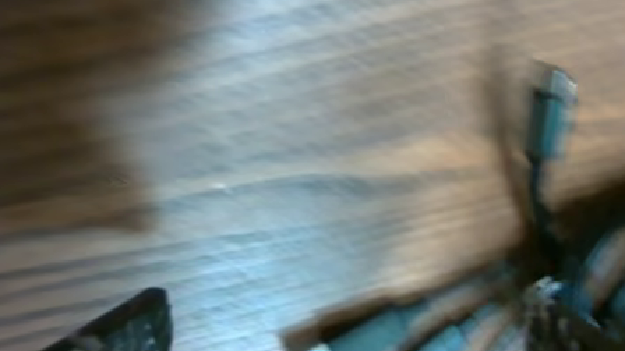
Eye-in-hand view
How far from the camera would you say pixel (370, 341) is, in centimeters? 14.9 centimeters.
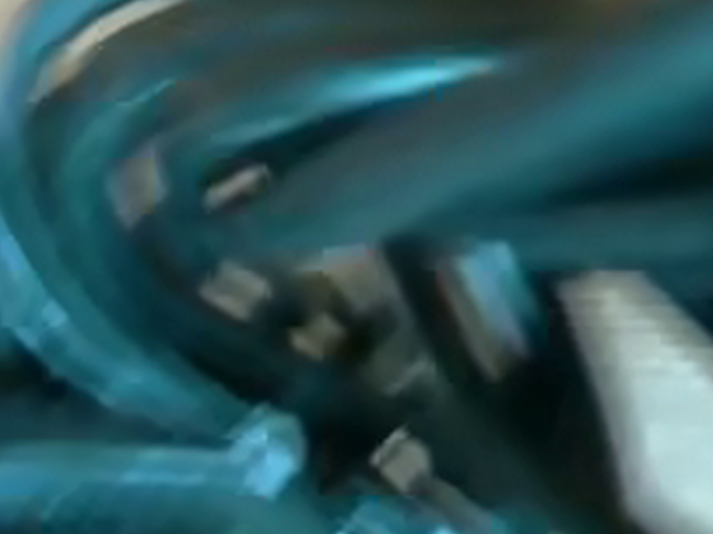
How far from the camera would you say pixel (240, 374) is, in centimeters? 13.5 centimeters.
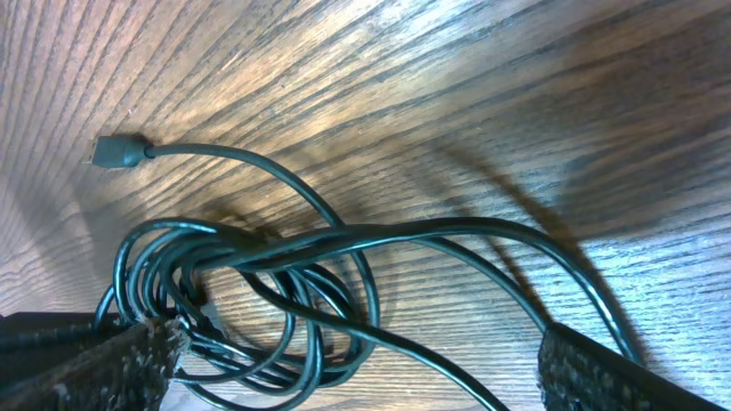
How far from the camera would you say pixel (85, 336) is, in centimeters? 17.8 centimeters.
